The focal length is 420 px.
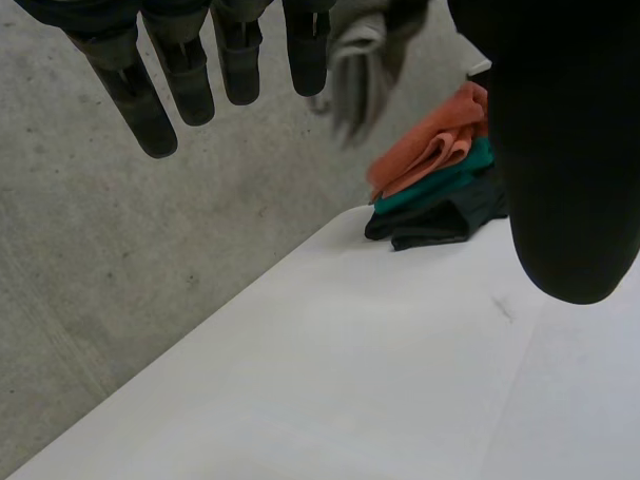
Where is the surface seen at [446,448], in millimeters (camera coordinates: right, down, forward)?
(88, 146, 285)

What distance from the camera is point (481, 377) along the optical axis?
334 mm

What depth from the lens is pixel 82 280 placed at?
599 mm

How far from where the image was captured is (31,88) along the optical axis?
1.891ft

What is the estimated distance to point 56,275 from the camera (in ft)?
1.889

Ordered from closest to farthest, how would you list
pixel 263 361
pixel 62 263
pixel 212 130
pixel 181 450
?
1. pixel 181 450
2. pixel 263 361
3. pixel 62 263
4. pixel 212 130

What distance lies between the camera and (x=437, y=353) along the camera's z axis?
38.2 centimetres

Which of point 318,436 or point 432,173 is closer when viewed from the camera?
point 318,436

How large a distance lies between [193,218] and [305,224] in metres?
0.276

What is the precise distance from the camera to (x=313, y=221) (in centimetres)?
95.4

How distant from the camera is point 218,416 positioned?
43.3 centimetres

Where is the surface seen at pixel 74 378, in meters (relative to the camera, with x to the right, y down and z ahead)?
(-0.348, 0.196, 0.579)

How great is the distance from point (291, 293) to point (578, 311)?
1.352 feet

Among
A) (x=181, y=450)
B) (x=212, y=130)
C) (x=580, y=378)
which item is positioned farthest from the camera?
(x=212, y=130)

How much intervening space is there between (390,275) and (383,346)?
15.8cm

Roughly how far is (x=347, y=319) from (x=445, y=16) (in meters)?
1.487

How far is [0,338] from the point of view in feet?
1.719

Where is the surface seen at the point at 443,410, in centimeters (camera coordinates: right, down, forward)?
(9.6, 13.3, 31.8)

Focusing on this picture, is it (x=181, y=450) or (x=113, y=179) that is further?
(x=113, y=179)

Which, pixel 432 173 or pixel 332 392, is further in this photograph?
pixel 432 173

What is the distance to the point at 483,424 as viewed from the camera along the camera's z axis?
29.1 centimetres

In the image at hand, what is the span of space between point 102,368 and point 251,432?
33.8 cm

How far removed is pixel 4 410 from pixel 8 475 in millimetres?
80
